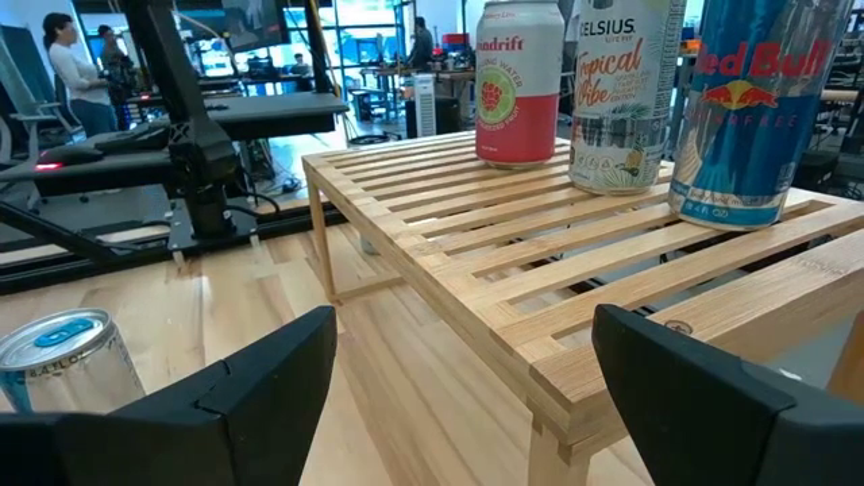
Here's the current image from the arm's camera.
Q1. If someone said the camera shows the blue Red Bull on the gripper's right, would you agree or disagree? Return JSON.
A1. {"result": "agree"}

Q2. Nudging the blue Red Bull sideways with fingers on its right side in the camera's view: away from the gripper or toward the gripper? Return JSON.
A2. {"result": "toward the gripper"}

